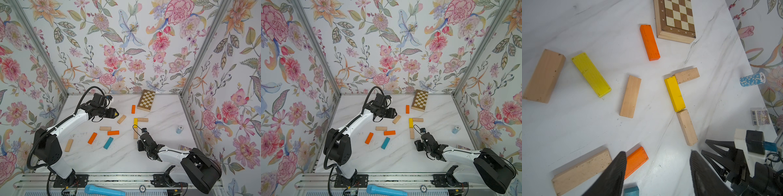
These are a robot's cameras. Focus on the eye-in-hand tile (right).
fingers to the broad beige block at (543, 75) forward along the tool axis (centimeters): 12.4
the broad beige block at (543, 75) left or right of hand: left
